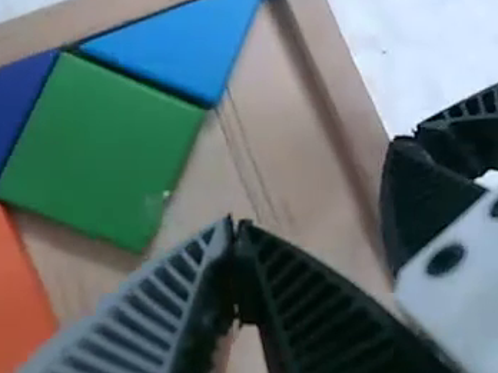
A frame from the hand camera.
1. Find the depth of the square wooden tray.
The square wooden tray sits about 0.171 meters away.
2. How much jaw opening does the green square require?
Probably around 0.037 meters.
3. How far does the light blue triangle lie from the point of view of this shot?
0.160 meters or so.
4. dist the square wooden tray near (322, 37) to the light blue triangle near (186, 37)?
roughly 0.036 meters
